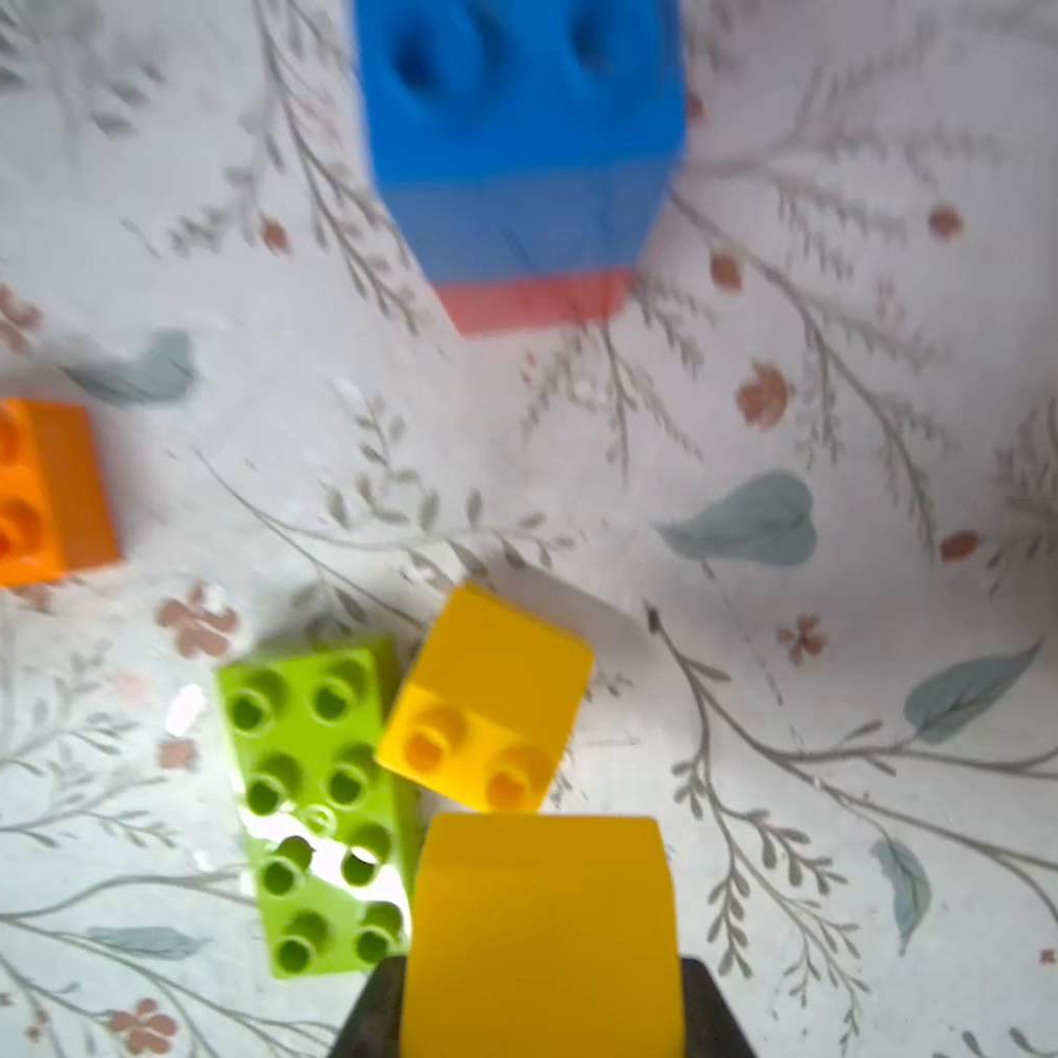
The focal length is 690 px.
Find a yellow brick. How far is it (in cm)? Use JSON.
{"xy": [545, 1022], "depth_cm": 7.7}
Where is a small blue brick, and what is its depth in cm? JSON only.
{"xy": [524, 100], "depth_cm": 6.6}
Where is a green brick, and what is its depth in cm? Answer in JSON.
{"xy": [332, 823], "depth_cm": 13.9}
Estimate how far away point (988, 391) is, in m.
0.14
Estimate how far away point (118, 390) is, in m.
0.14
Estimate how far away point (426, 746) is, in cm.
12.7
